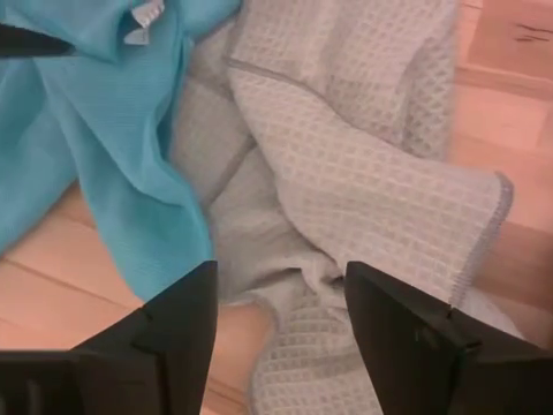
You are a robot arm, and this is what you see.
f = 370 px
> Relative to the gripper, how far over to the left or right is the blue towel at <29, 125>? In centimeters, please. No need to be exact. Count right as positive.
-17
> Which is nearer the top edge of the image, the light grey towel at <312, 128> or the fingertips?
the light grey towel at <312, 128>
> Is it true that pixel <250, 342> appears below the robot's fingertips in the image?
yes
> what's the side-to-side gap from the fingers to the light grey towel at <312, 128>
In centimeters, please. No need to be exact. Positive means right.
3
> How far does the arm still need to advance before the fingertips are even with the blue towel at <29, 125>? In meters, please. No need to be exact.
0.18
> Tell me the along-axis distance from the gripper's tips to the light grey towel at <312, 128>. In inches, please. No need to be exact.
5
